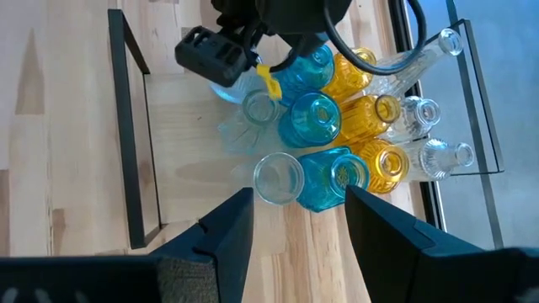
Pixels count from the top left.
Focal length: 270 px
Input: How far left or right should I steer the arm to line up with the amber-yellow vase @ (384, 156)? [mm] A rough figure will do.
Output: 122 millimetres to the right
Input: Along the line the hand is pointing, how far ahead of the fingertips does the amber-yellow vase @ (384, 156) lie? [mm] A rough figure will do.
Output: 212 millimetres
